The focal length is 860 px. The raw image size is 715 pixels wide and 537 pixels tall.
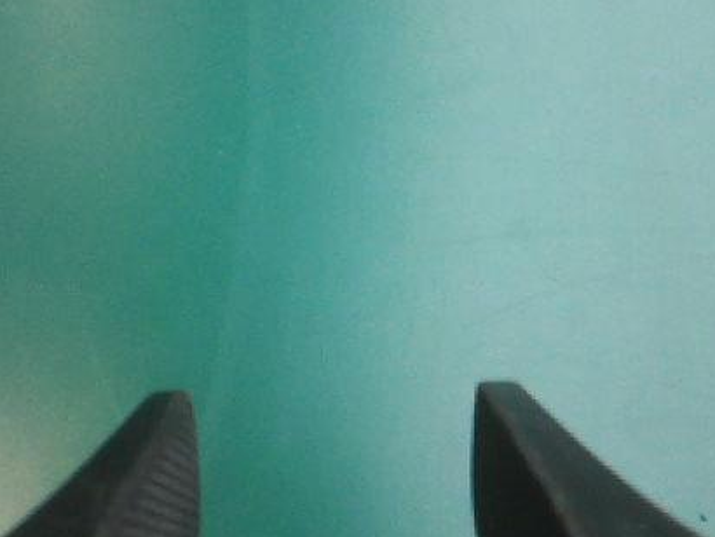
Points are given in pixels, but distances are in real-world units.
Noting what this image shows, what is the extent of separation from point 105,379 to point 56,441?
26mm

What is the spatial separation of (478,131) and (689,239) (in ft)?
0.279

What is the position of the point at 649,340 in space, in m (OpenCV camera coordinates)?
(0.102, 0.025, 0.309)

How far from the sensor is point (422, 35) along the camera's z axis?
1.092 ft

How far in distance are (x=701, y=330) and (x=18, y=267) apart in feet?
0.797

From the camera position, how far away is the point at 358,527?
0.957 feet

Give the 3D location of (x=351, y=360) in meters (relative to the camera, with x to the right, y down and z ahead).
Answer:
(-0.002, 0.032, 0.304)

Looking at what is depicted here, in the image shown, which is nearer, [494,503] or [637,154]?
[494,503]

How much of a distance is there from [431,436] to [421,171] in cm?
9.6

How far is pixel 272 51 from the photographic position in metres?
0.329

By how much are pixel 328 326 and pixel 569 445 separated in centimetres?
21.0

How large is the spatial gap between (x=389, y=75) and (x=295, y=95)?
1.46 inches

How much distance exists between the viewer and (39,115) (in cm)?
32.0

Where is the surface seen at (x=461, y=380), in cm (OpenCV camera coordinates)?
(3.6, 3.9, 30.4)

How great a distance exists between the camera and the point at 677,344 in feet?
1.014

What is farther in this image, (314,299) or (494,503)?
(314,299)

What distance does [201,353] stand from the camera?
30.3 cm

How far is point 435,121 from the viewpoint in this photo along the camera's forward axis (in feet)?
1.066

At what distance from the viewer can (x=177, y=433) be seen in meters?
0.105

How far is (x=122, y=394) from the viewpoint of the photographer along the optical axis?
0.299 m

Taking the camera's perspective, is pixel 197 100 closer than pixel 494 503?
No
